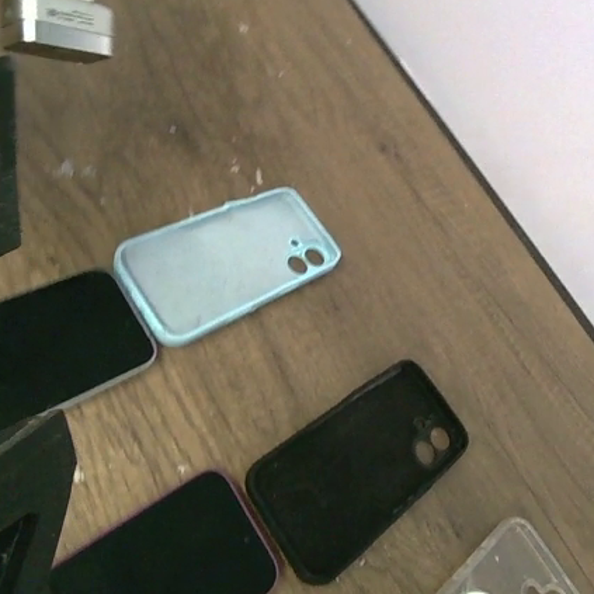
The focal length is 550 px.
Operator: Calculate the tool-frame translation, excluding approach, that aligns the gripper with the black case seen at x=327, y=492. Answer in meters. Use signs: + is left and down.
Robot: (0.010, 0.192)
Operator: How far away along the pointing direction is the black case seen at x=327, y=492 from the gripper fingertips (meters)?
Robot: 0.163
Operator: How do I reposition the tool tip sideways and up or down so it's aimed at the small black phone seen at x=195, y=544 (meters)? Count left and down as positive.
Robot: (0.076, 0.177)
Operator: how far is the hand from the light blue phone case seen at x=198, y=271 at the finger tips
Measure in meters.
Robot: 0.288
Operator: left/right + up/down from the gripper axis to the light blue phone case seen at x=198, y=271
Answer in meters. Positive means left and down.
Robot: (0.098, 0.092)
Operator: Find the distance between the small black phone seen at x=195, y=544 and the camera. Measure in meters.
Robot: 0.276
